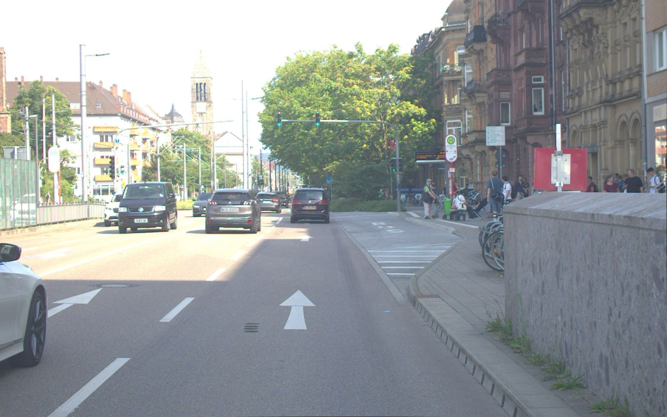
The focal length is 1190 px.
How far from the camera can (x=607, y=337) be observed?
25.1 ft

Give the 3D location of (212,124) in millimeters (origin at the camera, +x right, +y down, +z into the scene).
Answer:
(-7027, -4661, 70351)

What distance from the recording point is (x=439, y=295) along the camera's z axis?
16.5m

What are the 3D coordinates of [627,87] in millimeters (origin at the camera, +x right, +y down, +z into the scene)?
(12461, -4881, 49991)

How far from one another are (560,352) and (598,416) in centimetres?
177

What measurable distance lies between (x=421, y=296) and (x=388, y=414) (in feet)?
26.9

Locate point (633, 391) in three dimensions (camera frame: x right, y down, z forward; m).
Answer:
(1.86, 1.15, 7.34)

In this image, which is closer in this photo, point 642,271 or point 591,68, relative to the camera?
point 642,271

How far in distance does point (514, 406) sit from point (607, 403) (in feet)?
2.46

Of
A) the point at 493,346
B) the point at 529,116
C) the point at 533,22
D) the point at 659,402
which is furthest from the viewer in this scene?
the point at 533,22

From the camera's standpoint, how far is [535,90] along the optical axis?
215 ft

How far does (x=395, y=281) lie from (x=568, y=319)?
431 inches

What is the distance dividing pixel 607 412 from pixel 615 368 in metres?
0.29

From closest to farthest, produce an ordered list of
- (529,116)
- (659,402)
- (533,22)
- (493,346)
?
(659,402)
(493,346)
(529,116)
(533,22)

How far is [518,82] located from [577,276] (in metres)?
67.2

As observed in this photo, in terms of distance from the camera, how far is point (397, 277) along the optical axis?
20.9 meters

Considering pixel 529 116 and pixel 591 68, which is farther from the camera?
pixel 529 116

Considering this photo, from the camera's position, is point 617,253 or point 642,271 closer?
point 642,271

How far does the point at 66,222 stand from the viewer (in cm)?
5268

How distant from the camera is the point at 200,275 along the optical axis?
21008mm

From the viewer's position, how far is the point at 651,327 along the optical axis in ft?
22.4

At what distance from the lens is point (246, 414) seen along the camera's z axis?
8.25 m

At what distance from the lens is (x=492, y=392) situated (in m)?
9.25
